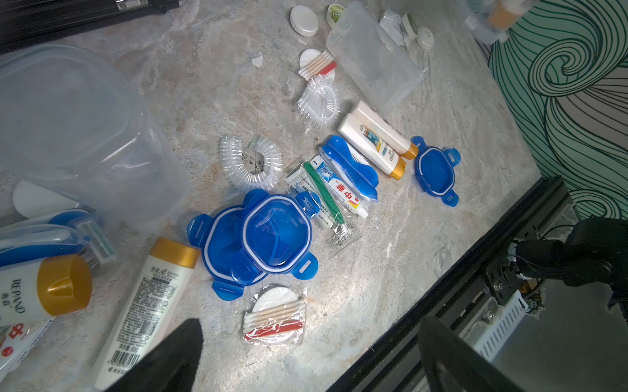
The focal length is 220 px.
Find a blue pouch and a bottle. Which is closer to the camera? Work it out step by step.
Blue pouch: at (350, 168), depth ~ 32.2 cm
Bottle: at (150, 305), depth ~ 19.9 cm
Depths: 19.9 < 32.2
Closer: bottle
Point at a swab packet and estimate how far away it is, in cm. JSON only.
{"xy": [274, 316], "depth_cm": 25.4}
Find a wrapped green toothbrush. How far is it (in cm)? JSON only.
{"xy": [321, 189], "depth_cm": 29.5}
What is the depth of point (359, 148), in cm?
33.1
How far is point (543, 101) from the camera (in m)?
0.538
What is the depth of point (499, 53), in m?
0.570
